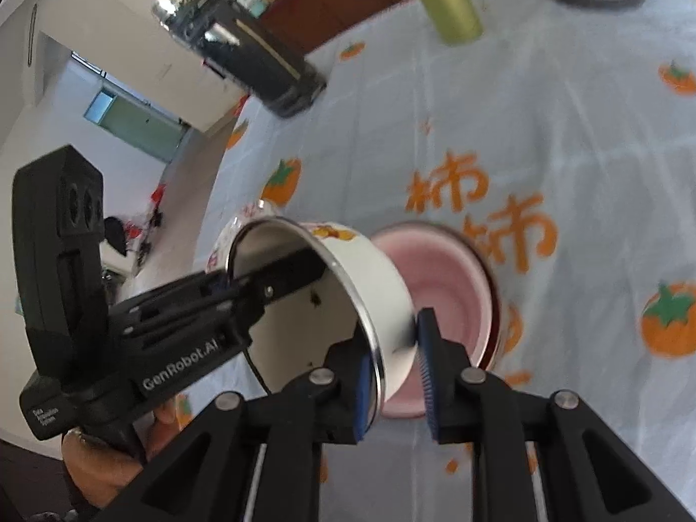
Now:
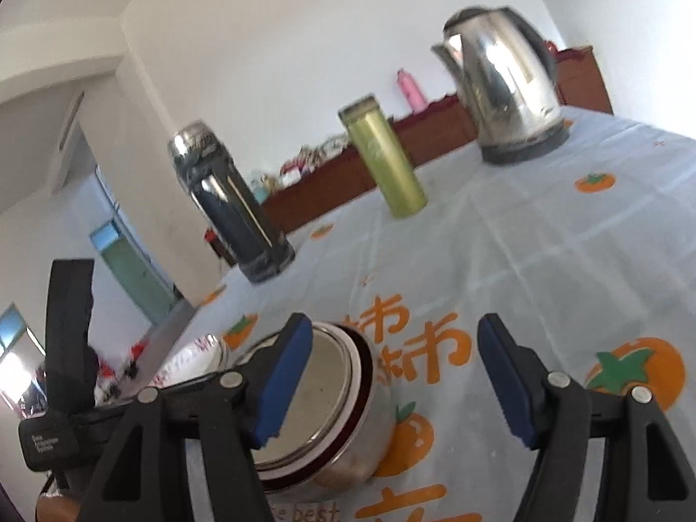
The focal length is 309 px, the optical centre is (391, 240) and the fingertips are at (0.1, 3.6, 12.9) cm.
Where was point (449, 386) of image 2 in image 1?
[536, 278]
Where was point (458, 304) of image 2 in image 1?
[543, 183]
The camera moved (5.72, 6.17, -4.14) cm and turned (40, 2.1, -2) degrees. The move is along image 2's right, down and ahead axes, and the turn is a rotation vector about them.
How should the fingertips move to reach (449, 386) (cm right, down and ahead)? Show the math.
Match in image 1: (536, 278)
Lens distortion: large, but it mostly cancels out here
With the camera's turn undone = (536, 278) rotated by (-40, -2.1, 2) degrees = (578, 576)
Shift in y = 576 - 386 = 190 px
Pixels from centre = 576 - 240 = 336 px
Depth = (focal length * move down - pixels from centre * move ahead) / shift = (309 * 6.17 - 336 * (-4.14)) / 190 = (1906.53 - (-1391.04)) / 190 = 3297.57 / 190 = 17.4 cm
Right of the camera ~ 3.6 cm
Down from the camera ~ 9.1 cm
From the fingertips = (right, down, depth) - fingertips = (3.6, 9.1, 17.4) - (0.1, 3.6, 12.9) = (3.5, 5.5, 4.5) cm
Would the fingertips close on that exact spot? no
